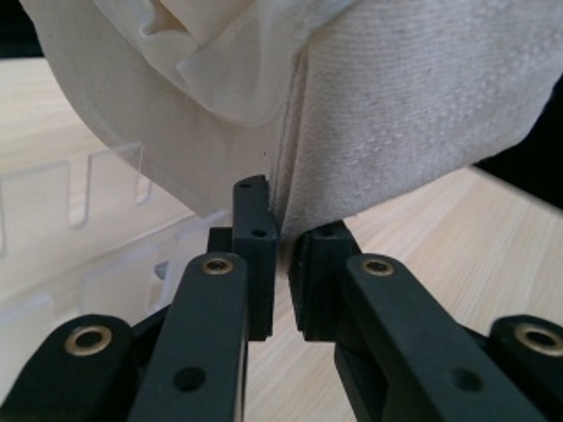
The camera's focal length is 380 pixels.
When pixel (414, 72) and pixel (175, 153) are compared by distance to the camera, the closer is pixel (414, 72).
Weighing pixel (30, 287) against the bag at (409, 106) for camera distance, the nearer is the bag at (409, 106).
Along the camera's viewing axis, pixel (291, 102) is 8.1cm out.
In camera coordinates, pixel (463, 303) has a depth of 27.6cm.
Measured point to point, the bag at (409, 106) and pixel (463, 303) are 23.5cm apart.
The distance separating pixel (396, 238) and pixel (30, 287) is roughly 25.9cm.
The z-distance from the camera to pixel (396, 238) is 31.8cm.
